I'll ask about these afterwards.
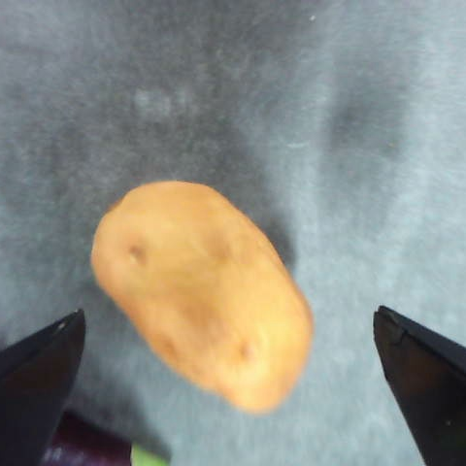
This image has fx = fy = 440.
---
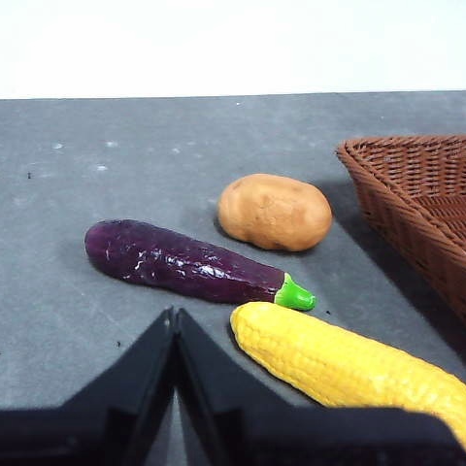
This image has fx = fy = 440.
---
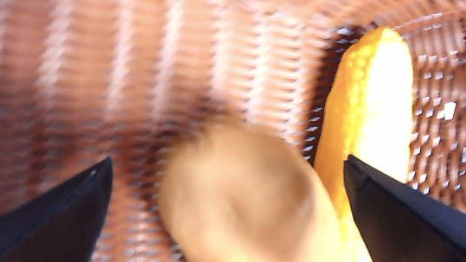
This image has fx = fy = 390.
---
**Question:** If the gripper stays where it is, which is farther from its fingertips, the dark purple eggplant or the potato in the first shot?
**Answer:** The dark purple eggplant.

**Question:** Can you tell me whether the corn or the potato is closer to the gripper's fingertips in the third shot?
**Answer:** The potato.

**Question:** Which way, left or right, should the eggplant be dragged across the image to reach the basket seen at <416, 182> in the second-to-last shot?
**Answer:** Right.

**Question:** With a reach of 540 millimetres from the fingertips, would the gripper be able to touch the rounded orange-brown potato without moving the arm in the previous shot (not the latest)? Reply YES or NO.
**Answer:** YES.

